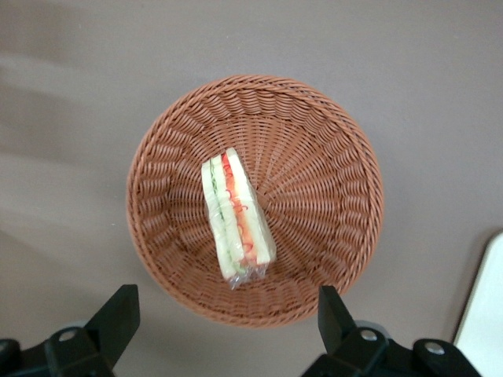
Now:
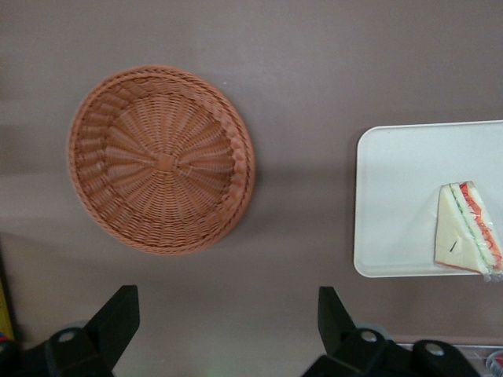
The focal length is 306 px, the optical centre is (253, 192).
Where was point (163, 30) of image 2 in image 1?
[303, 44]
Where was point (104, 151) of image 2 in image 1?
[176, 164]
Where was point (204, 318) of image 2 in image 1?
out of view
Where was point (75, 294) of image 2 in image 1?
hidden
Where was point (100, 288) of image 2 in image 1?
hidden
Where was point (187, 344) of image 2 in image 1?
out of view
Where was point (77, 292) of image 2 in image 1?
hidden
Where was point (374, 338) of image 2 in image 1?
on the gripper
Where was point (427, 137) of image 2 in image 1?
out of view
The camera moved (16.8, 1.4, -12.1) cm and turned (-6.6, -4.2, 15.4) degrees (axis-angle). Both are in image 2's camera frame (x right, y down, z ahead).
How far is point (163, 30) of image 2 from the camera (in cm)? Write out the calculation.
In image 1: (303, 44)
Lens distortion: small
Corrected for the turn = (303, 44) rotated by (6.6, 4.2, -15.4) degrees = (281, -16)
Disparity in x = 281 - 163 = 118 px
Pixels from centre = 281 - 253 = 28 px
Depth = (focal length · move right - pixels from centre · move ahead) / disparity = (306 · 16.8 - 28 · (-12.1)) / 118 = (5140.8 - (-338.8)) / 118 = 5479.6 / 118 = 46.4 cm
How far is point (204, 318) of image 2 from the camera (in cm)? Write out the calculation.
In image 1: out of view, so can't triangulate
Depth by eye ≈ 59.6 cm
